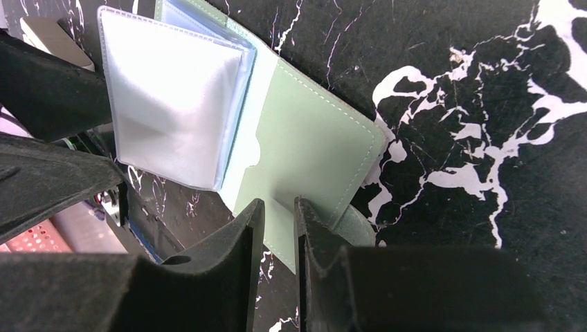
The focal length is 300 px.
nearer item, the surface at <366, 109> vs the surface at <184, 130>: The surface at <366, 109>
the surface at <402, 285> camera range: 3.1 centimetres
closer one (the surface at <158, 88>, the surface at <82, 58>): The surface at <158, 88>
